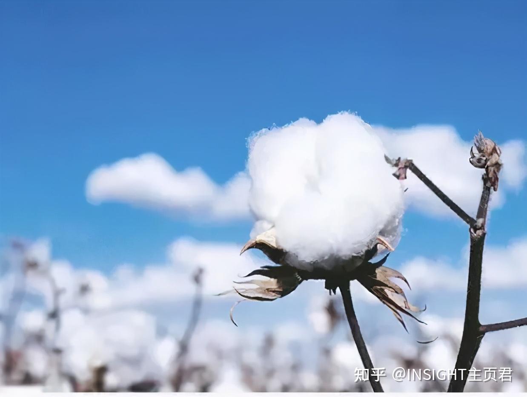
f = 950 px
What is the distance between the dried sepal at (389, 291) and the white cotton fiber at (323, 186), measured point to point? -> 0.060 m.
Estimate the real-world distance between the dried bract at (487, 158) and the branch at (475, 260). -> 0.043 m.
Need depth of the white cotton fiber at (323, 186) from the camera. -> 0.438 m.
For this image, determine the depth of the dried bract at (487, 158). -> 0.384 m.
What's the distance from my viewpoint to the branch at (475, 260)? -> 0.394 m.
